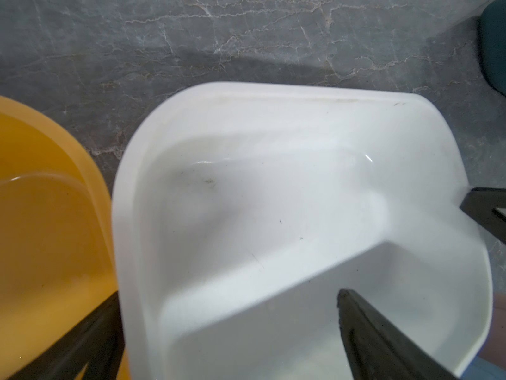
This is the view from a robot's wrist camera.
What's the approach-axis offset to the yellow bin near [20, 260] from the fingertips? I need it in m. 0.027
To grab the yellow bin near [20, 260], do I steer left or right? left
